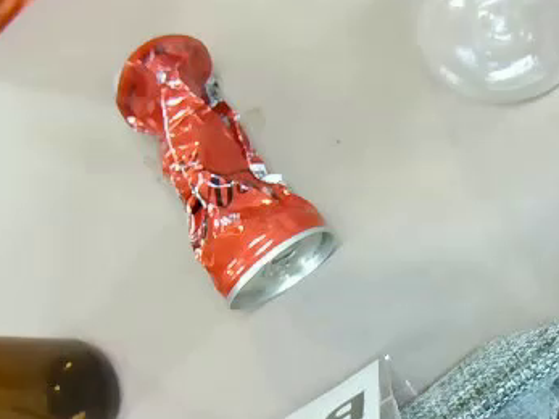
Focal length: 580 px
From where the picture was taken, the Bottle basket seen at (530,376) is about 153 mm away.
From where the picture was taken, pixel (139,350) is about 276 mm away.
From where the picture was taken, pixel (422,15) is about 268 mm away.
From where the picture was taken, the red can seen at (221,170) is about 235 mm away.
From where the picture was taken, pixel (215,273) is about 221 mm away.
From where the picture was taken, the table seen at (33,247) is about 310 mm away.
